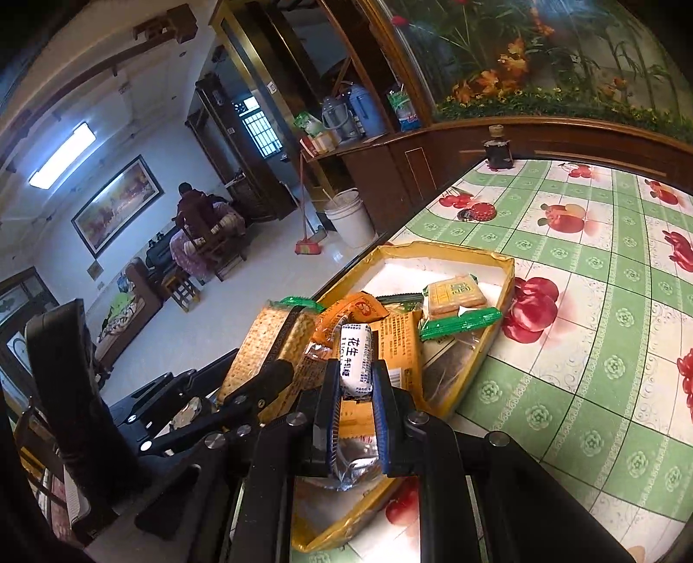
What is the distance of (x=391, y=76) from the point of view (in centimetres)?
113.8

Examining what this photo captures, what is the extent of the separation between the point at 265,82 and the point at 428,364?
2297mm

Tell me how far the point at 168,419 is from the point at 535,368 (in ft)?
0.917

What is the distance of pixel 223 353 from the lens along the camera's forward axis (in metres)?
1.802

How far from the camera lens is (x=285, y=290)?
206.0cm

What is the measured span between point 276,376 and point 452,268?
0.217 m

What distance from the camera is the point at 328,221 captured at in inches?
96.12

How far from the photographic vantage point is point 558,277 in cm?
22.4

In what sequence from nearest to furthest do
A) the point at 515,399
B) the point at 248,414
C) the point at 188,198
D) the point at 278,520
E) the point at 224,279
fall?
the point at 278,520, the point at 248,414, the point at 515,399, the point at 188,198, the point at 224,279

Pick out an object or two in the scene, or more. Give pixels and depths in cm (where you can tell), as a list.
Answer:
- yellow tray (505, 277)
- small white candy (356, 357): 11.4 cm

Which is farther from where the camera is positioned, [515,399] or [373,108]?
[373,108]

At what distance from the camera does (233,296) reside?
2455 mm

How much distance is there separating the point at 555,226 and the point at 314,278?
70.76 inches

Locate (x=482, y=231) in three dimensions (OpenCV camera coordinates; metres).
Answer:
(0.180, -0.094, 0.334)

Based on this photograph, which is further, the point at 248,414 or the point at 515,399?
the point at 515,399

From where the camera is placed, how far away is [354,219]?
1.891m

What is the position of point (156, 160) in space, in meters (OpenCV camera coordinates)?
(-3.467, -2.418, 3.253)

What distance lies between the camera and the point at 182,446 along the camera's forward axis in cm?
9.5
